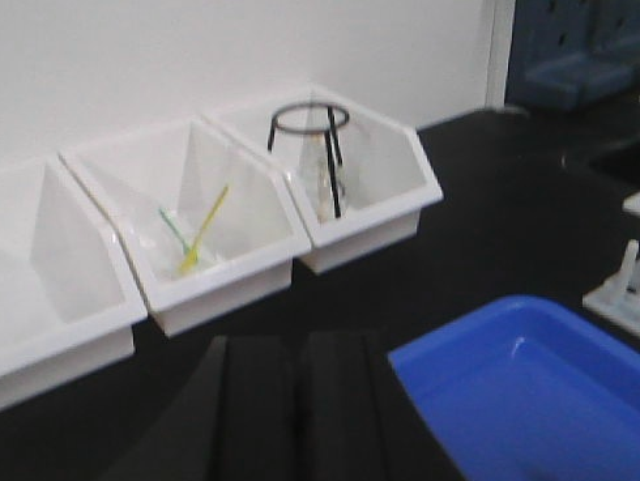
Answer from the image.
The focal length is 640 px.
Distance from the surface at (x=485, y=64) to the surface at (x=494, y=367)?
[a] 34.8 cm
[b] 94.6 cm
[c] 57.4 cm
[c] 57.4 cm
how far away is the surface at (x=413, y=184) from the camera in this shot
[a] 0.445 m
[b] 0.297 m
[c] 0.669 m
[c] 0.669 m
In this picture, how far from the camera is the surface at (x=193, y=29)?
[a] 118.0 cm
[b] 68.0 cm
[b] 68.0 cm
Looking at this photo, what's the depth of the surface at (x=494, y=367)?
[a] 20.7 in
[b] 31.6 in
[a] 20.7 in
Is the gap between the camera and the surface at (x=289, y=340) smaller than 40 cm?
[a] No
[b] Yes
[a] No
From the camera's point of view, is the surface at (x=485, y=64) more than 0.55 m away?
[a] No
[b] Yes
[b] Yes
